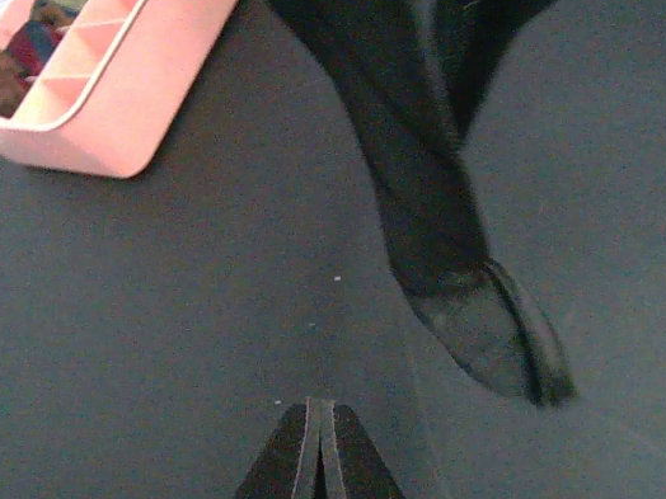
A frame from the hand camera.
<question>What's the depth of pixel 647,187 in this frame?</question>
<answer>25 cm</answer>
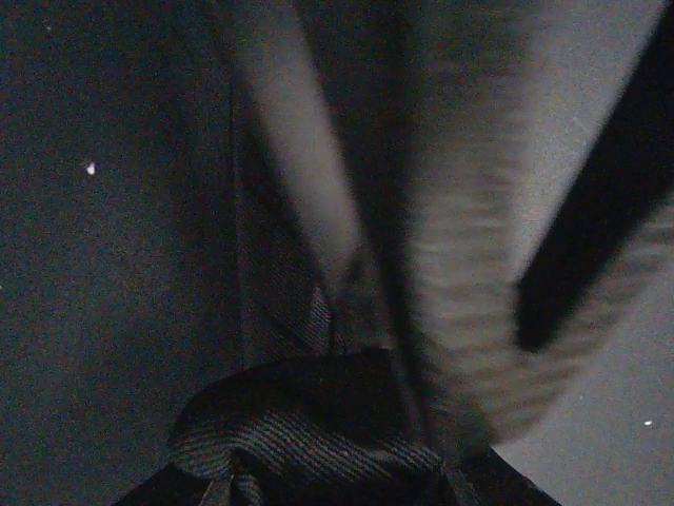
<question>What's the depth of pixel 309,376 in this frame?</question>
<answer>7 cm</answer>
